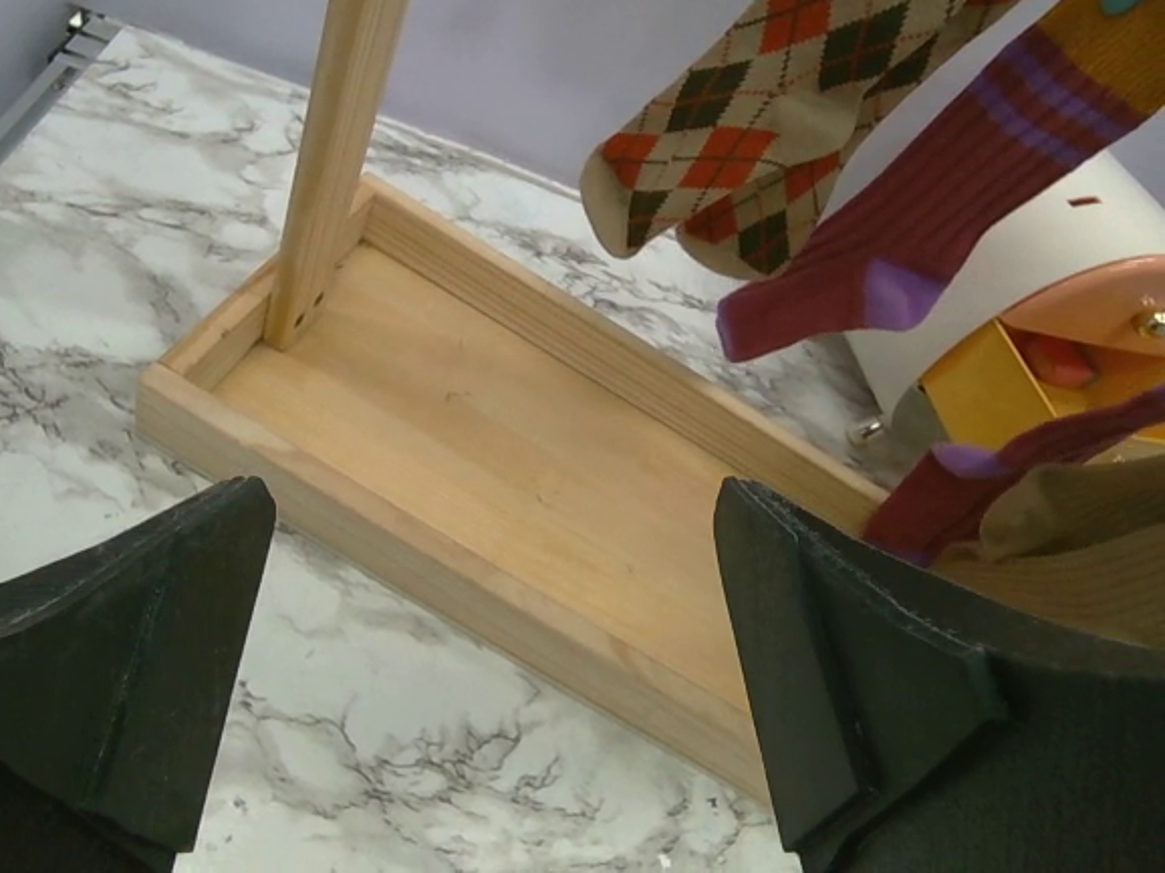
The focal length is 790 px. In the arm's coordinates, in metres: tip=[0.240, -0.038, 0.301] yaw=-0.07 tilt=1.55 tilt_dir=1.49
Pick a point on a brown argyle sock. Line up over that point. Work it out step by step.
Brown argyle sock: at (732, 156)
Spot straight below the gripper: (275, 810)
Offset right in the picture ≈ 0.153 m
Offset up in the picture ≈ 0.285 m
Picture right, in the arm's axes = (cos(yaw), sin(yaw)) = (cos(-0.07), sin(-0.07)) = (0.998, -0.070)
Picture up, in the arm's axes = (-sin(yaw), cos(yaw)) = (0.070, 0.998)
Move = offset right * picture right + offset up * picture up = 0.153 * (0.998, -0.070) + 0.285 * (0.070, 0.998) = (0.173, 0.274) m
Target = tip + move = (0.240, -0.038) + (0.173, 0.274) = (0.413, 0.236) m
Length of the move = sqrt(0.173^2 + 0.274^2) = 0.324 m
Lined up already (within 0.02 m)? 0.324 >= 0.02, so no
